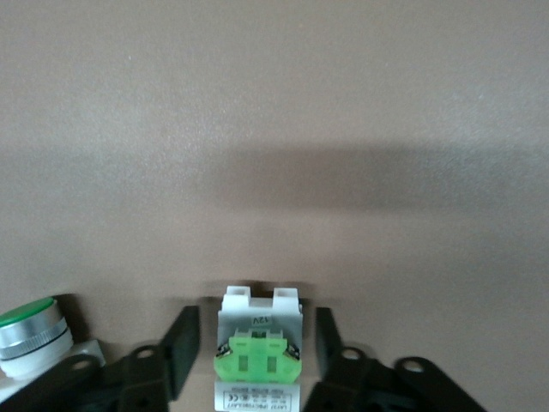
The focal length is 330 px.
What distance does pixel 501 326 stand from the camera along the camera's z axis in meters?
0.16

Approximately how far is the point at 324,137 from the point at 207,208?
0.06 metres

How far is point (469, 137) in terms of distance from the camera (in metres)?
0.15

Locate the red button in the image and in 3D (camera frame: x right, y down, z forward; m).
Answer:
(258,360), at (-0.008, 0.061, 0.134)

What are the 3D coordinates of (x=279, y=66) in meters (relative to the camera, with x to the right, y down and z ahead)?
(0.001, -0.062, 0.144)

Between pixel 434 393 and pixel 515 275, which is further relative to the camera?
pixel 515 275

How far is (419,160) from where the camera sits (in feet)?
0.49

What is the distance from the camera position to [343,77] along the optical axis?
145mm

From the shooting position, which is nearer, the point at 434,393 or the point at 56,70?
the point at 434,393

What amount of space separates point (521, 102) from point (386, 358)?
13.4cm

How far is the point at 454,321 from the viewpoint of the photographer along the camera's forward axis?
0.530 feet

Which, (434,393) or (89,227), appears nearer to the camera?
(434,393)

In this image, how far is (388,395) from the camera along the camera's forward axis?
0.339 ft

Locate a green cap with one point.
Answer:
[28, 332]

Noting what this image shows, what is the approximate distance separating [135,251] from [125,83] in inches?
3.01

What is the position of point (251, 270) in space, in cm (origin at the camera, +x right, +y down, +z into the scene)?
(-1.2, 2.9, 15.9)

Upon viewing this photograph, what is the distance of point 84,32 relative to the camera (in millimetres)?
143

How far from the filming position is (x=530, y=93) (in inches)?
5.69

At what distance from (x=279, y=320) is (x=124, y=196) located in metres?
0.09
